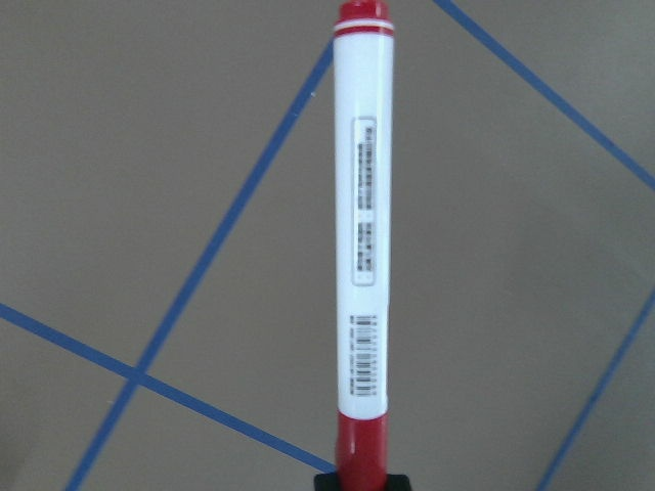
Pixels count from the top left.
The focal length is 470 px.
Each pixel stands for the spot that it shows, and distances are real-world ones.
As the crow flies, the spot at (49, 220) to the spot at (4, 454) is 19.8 cm.
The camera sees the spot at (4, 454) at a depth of 38.5 cm.
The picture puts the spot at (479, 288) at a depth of 45.2 cm.
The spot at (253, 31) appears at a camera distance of 36.7 cm.
